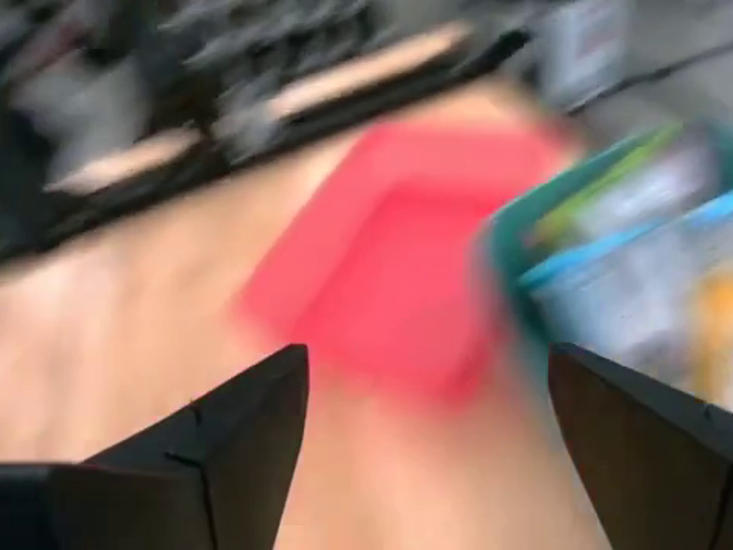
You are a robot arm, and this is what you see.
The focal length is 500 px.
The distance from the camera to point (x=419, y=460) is 321 millimeters.
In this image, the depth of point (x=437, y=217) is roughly 476 millimeters.
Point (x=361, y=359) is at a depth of 386 millimeters.
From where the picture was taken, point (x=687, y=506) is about 64 millimeters away.
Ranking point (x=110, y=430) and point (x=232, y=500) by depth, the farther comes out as point (x=110, y=430).
